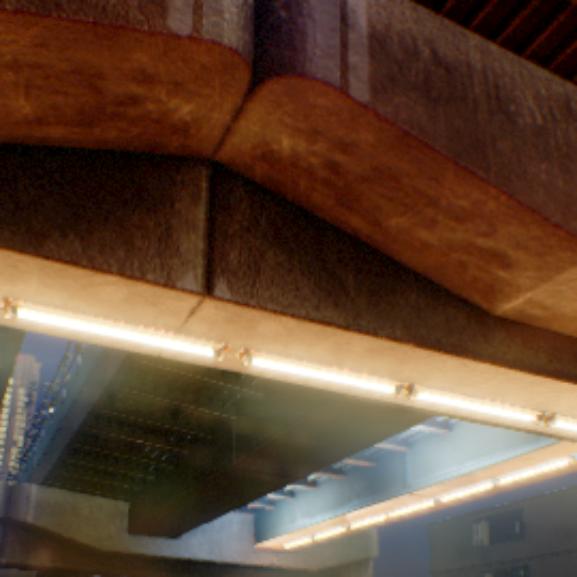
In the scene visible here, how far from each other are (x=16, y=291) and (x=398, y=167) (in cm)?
382

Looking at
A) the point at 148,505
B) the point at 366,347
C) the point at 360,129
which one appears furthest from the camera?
the point at 148,505

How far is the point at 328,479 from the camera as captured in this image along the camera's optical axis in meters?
23.0

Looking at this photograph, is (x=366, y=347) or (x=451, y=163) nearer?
(x=451, y=163)

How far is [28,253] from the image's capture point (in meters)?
5.96

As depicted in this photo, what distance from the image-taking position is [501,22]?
27.2ft

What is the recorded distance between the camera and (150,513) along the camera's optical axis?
73.6 feet

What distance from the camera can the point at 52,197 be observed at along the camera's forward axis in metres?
6.33

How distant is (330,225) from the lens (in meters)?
7.77

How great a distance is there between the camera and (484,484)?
1803 centimetres

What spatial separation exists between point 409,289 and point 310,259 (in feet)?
4.05

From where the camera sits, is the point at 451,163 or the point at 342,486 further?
the point at 342,486

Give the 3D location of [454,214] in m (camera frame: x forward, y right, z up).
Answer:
(7.27, 1.59, 0.63)

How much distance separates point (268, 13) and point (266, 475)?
1289cm

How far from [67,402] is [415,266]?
16.6 meters

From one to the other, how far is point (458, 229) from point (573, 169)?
4.31 feet

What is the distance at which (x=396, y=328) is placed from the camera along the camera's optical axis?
7.56m

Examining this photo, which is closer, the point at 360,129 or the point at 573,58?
the point at 360,129

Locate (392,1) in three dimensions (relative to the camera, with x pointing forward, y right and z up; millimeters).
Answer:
(7438, 931, 2612)

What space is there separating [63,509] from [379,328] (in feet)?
67.8

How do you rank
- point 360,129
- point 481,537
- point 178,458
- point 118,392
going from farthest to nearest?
point 481,537 > point 178,458 > point 118,392 > point 360,129

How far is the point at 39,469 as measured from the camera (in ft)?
84.4

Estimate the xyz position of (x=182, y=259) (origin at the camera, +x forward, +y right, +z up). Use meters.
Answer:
(6.68, -1.04, 0.22)
